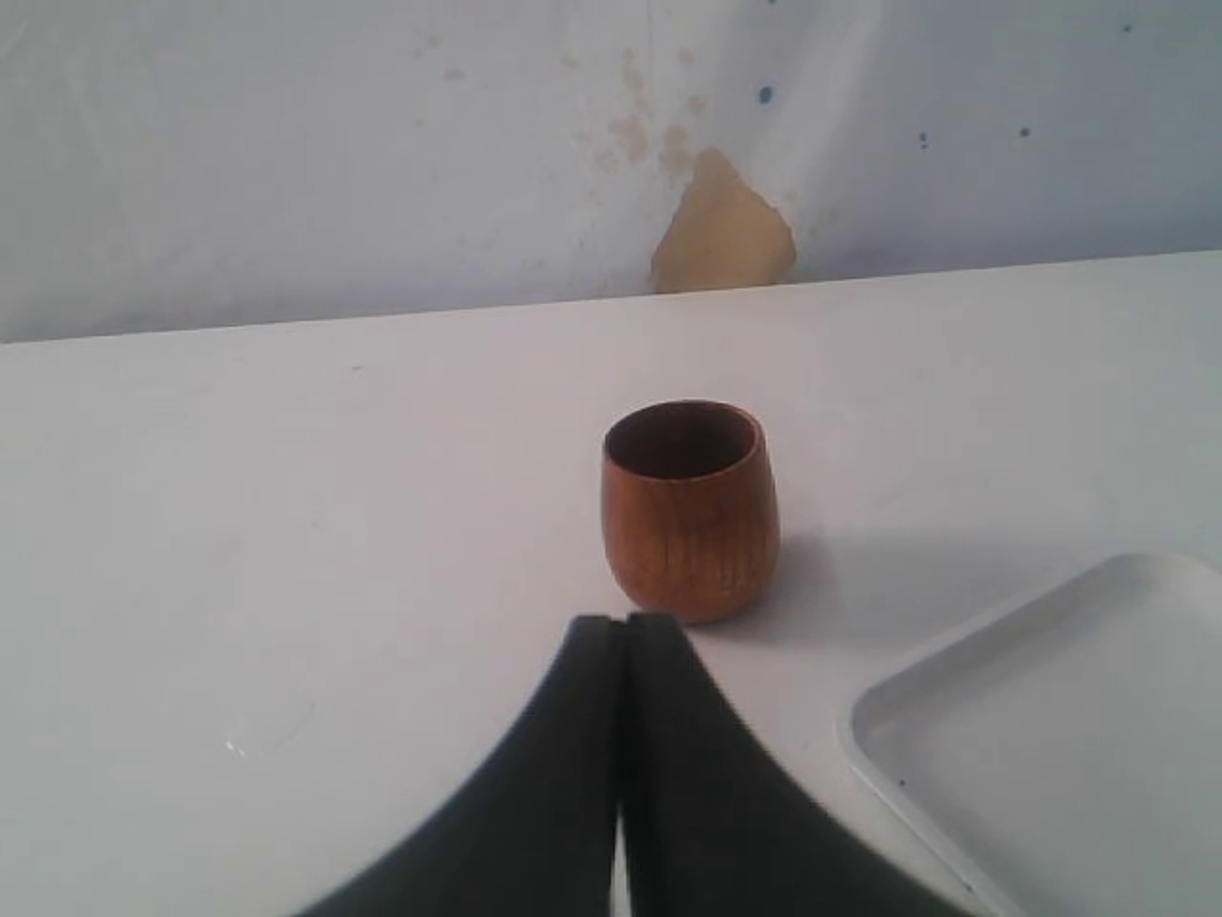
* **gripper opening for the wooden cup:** 7.2 centimetres
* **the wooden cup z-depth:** 35.9 centimetres
